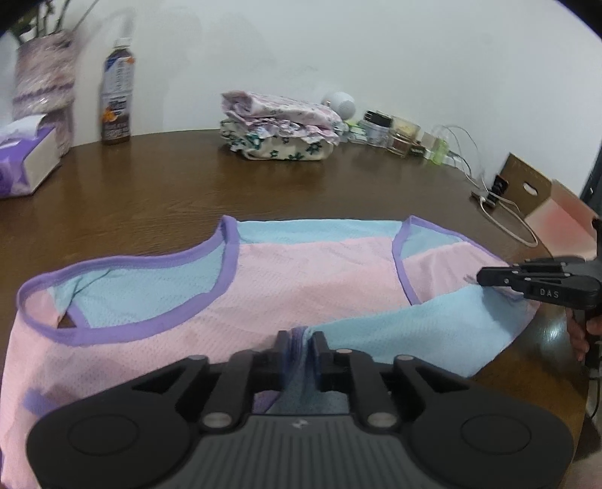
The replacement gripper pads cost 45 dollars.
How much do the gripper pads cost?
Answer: The gripper pads cost 45 dollars.
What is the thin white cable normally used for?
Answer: A cable like that is normally used to carry power or data between devices.
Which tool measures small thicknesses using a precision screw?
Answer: A micrometer
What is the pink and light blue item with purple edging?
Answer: It is a piece of clothing spread out on the table.
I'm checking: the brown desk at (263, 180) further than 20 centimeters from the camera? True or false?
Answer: true
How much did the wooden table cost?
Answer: The photo doesn't show what the table cost, so I can't tell.
